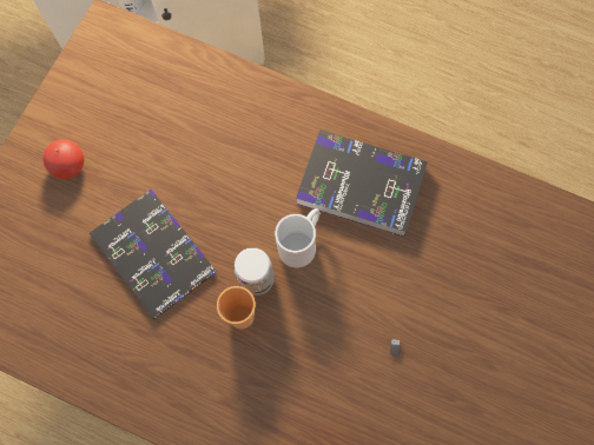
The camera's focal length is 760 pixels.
What is the distance between the camera and the book at (152, 253)?
1.49 m
From where this photo was taken, how far away is the jar at (253, 271)?
1.37 m
How distant is the book at (152, 253) from the jar at (253, 271)?
0.23 m
Let me know whether the spot at (133, 258) is farther from the camera than 3 m. Yes or no?
no
how much further back is the spot at (15, 419) compared to the spot at (304, 178)
0.68 m
Which is at less depth: the spot at (251, 411) or the spot at (255, 73)?
the spot at (251, 411)
Estimate the true distance between the spot at (133, 258) and the spot at (251, 411).
0.37 m
camera to the spot at (169, 219) distance pls
1.51 m
